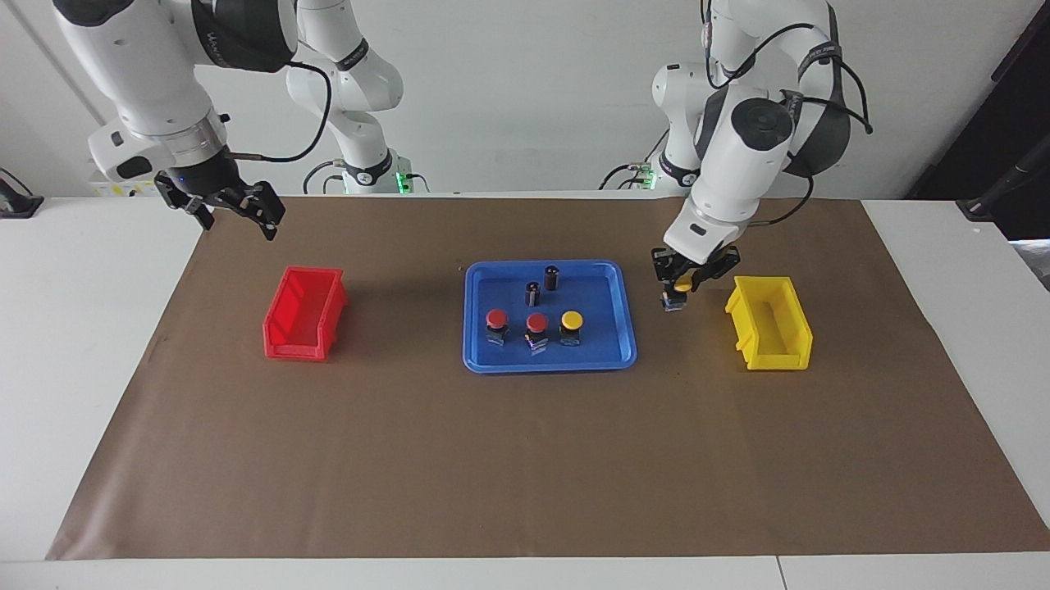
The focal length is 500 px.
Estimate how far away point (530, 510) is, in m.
0.824
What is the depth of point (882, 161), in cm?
201.0
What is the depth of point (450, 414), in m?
0.918
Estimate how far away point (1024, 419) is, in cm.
94.2
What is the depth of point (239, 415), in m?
0.907
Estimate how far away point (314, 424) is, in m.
0.900
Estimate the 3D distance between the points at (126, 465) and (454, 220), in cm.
77.2
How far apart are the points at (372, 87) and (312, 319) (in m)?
0.510
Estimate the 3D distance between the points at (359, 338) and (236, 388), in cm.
23.5
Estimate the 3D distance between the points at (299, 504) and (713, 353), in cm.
79.3
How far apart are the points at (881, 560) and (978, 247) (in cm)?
83.8
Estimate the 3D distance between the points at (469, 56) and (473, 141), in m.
0.323
